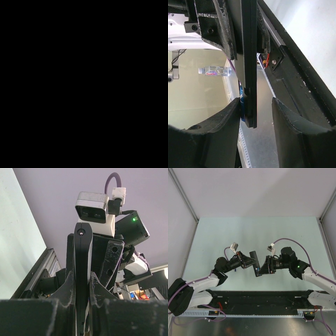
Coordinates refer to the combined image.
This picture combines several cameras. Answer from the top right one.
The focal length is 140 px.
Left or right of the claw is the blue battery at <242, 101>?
Left
